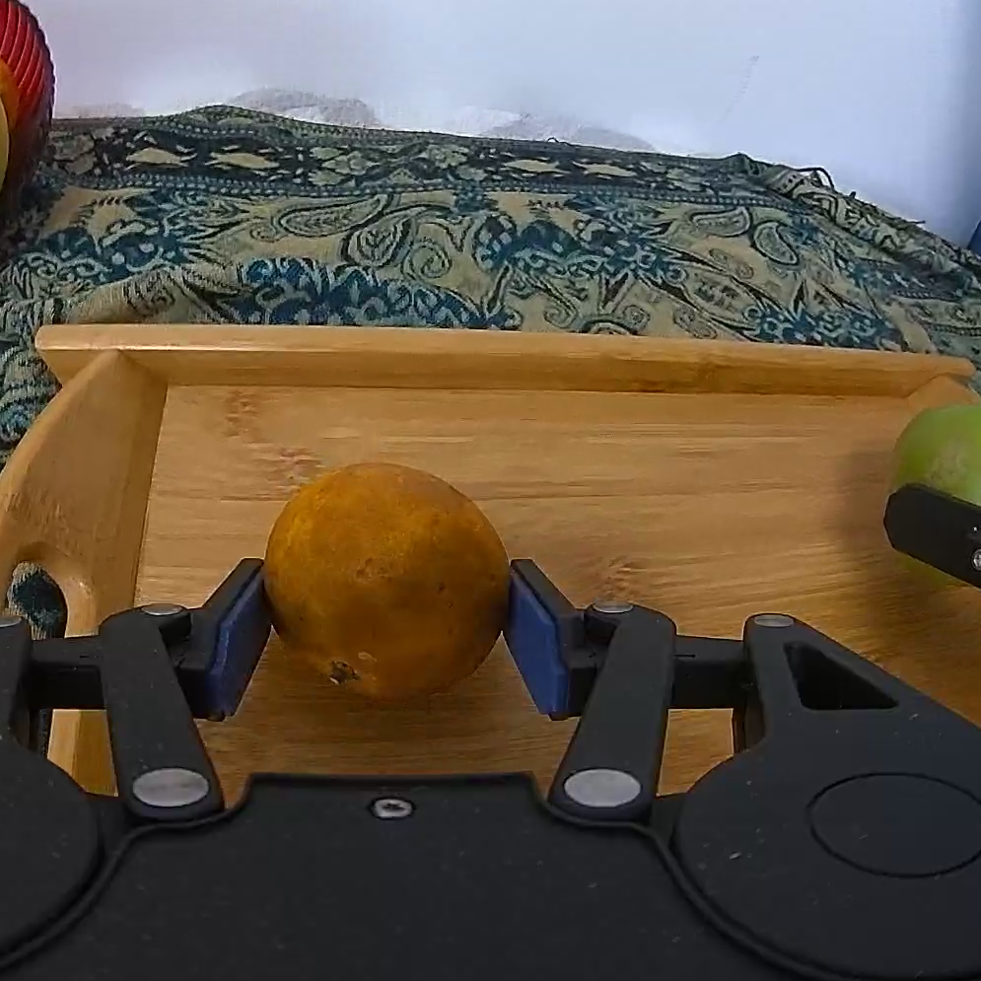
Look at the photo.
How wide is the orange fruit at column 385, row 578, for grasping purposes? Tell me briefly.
Looks like 4.7 cm.
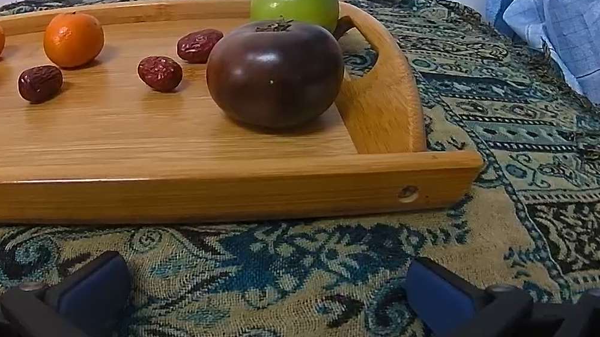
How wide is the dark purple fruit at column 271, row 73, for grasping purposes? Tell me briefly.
Looks like 6.3 cm.
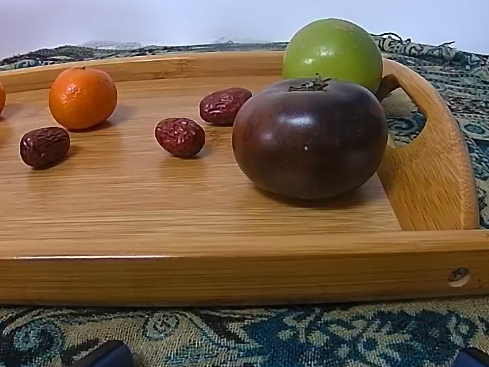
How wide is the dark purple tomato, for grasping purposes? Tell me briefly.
Looks like 6.3 cm.
